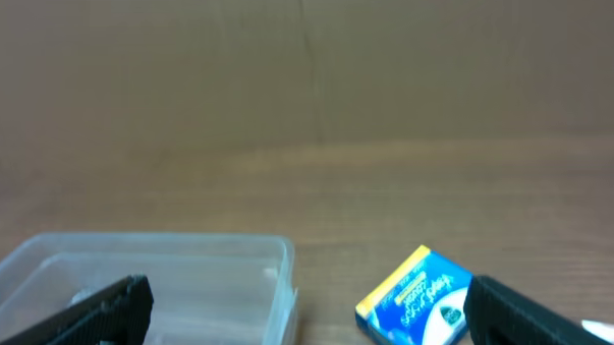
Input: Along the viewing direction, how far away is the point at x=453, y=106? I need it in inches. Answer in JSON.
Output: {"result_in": 22.2}
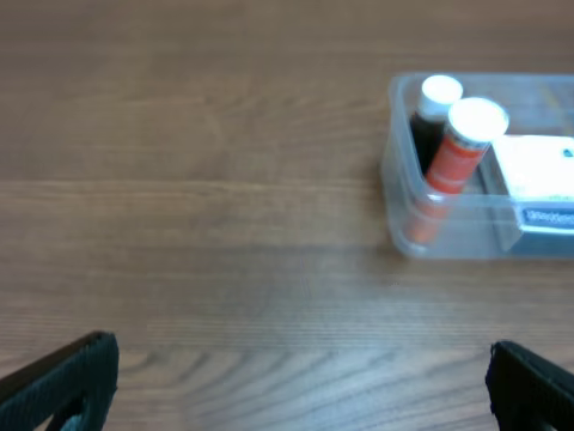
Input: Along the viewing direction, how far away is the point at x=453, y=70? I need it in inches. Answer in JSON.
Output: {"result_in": 18.6}
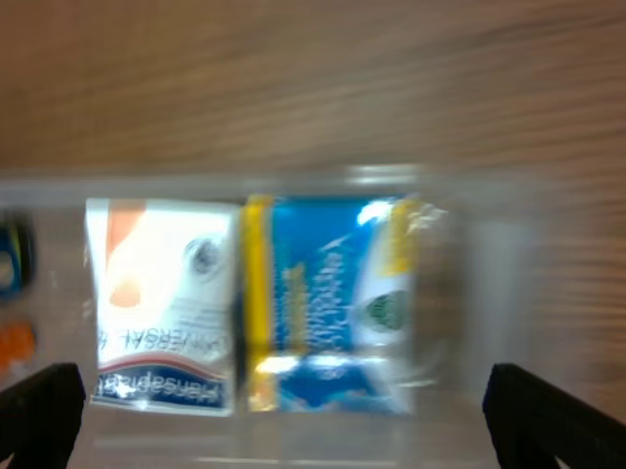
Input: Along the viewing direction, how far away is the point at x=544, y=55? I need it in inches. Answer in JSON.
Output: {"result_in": 9.2}
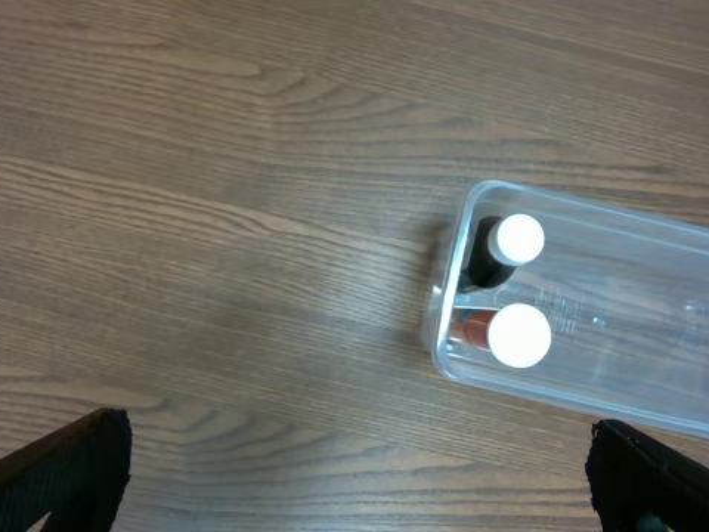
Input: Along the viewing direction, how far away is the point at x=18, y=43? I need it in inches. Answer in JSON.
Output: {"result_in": 15.4}
